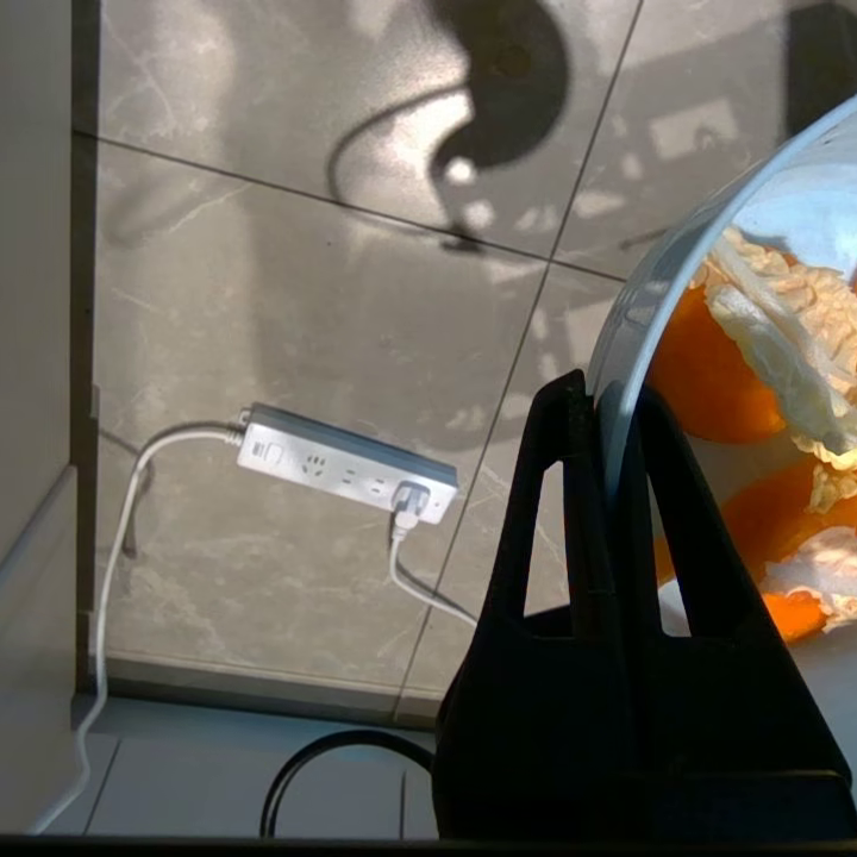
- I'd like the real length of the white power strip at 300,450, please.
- 21.0 cm
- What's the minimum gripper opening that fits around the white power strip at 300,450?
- 6.2 cm
